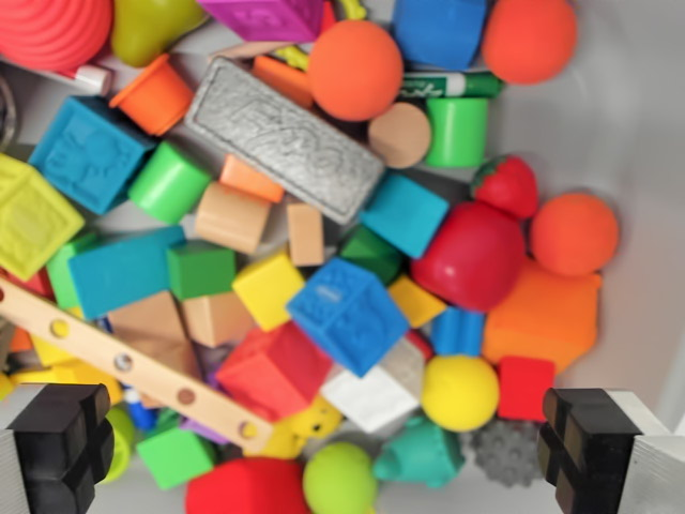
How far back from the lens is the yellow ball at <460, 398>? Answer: Somewhere near 0.408 m.
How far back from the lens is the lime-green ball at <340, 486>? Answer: Somewhere near 0.428 m.
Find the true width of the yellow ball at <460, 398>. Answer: Somewhere near 0.057 m.
